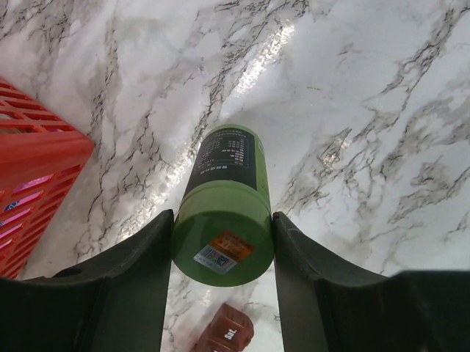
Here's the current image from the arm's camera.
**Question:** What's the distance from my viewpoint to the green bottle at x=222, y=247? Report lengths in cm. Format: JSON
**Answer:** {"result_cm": 12.9}

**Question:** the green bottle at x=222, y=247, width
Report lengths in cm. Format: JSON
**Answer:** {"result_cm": 4.4}

